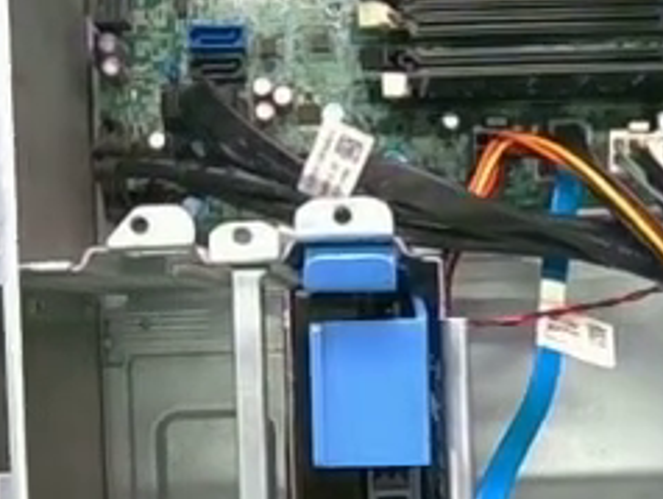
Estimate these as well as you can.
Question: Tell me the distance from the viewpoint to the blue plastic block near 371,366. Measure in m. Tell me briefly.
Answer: In camera coordinates, the blue plastic block near 371,366 has a depth of 0.198 m.

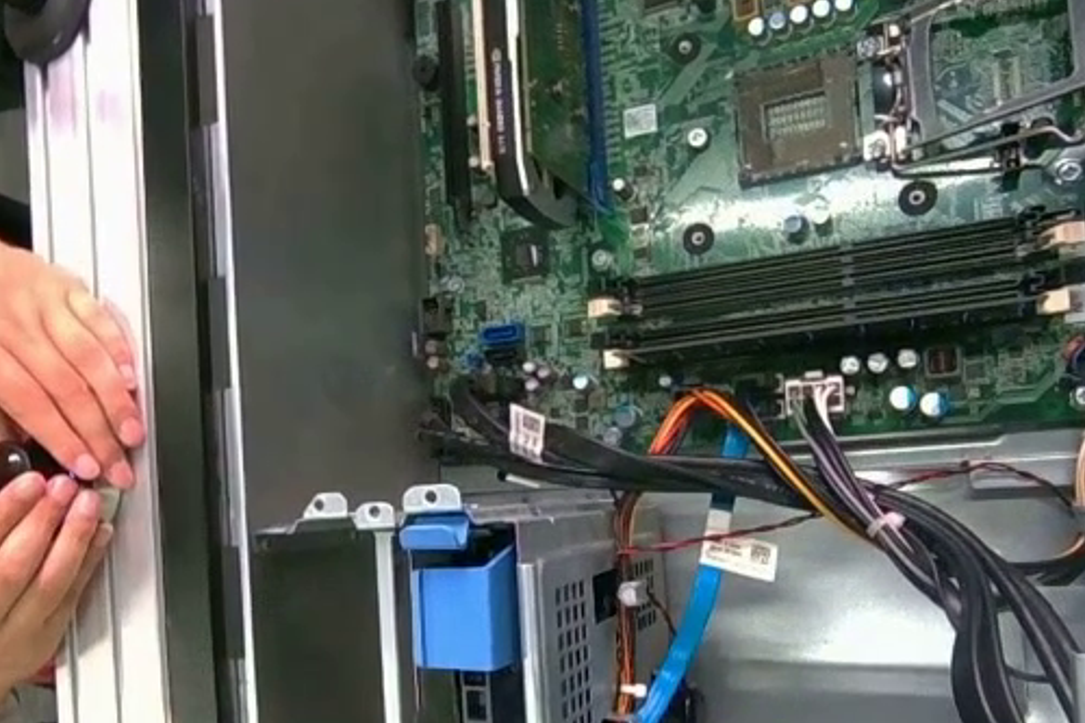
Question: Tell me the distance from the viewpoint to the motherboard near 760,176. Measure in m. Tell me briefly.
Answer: In camera coordinates, the motherboard near 760,176 has a depth of 0.320 m.

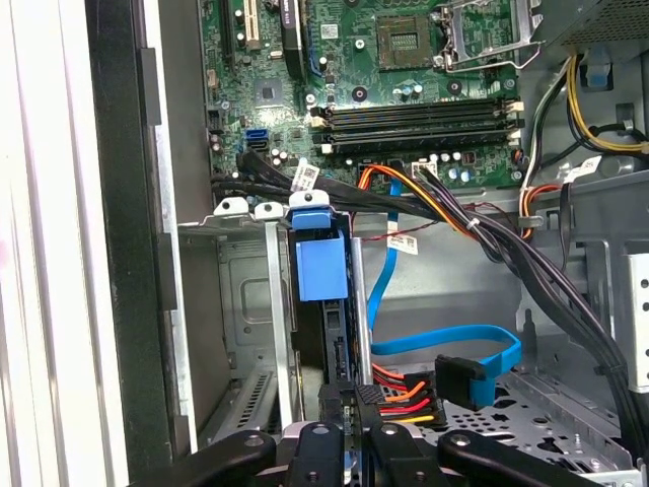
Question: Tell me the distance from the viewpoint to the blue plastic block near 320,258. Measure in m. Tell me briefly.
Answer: In camera coordinates, the blue plastic block near 320,258 has a depth of 0.176 m.

